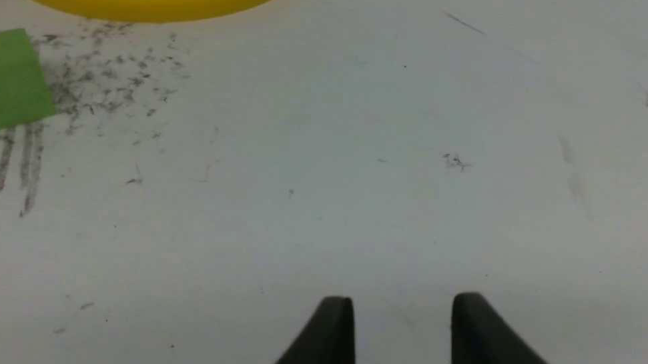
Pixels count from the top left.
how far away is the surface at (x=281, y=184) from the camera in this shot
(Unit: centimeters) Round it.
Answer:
Approx. 30 cm
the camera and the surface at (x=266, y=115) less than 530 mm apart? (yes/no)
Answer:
Yes
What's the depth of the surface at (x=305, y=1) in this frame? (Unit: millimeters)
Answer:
Approx. 427 mm
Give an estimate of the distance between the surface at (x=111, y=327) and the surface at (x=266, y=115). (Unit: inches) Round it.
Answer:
Approx. 6 in
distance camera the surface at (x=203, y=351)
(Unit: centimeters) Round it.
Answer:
Approx. 23 cm
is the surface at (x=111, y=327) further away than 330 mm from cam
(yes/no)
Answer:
No
